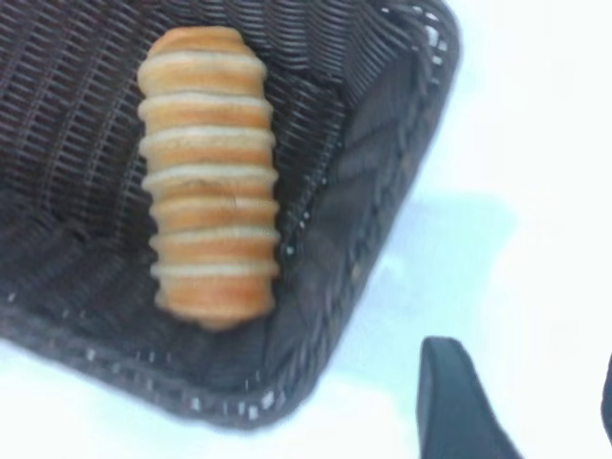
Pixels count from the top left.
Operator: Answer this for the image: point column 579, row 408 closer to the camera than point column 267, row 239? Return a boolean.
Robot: false
